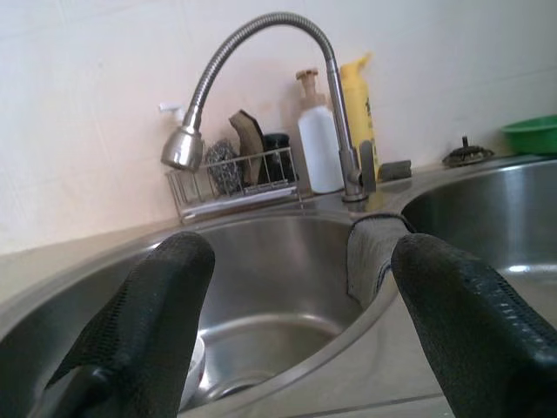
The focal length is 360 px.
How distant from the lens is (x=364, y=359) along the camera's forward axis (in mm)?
183

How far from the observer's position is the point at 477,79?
0.555m

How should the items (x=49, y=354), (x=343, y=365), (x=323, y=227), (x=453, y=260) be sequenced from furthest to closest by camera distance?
(x=323, y=227), (x=49, y=354), (x=343, y=365), (x=453, y=260)

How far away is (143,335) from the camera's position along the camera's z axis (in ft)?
0.197

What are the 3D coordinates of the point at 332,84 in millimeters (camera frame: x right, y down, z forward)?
(67, -162, 457)

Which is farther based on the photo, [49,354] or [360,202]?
[360,202]

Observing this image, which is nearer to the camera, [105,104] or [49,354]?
[49,354]

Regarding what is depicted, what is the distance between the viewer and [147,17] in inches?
21.50

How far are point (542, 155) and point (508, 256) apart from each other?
0.488 ft

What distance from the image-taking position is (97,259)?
1.559 ft

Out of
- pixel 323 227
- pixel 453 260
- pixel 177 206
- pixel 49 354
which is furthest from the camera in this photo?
pixel 177 206

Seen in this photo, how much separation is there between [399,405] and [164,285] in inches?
5.00

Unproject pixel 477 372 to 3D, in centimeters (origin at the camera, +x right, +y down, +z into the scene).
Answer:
(3.7, 3.0, 6.6)

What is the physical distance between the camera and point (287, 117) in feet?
1.885

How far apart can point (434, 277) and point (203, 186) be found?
0.505m

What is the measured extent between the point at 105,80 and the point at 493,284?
2.084 ft

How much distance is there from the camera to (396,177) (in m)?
0.550

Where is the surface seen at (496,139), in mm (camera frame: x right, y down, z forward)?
(349, -113, 569)

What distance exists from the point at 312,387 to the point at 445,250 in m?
0.118

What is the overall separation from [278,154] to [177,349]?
0.472m

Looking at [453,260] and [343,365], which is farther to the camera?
[343,365]

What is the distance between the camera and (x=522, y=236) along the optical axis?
0.483 metres

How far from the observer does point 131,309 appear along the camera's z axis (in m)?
0.063
